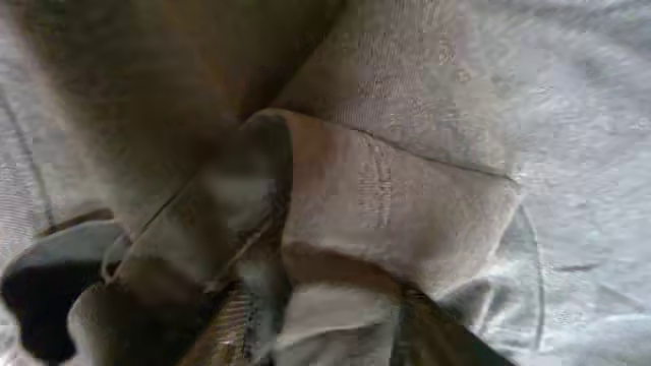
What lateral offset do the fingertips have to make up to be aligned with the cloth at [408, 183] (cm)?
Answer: Right 2.4 cm.
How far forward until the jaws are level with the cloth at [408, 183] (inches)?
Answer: 0.5 in.
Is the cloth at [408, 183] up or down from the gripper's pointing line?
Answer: Up.
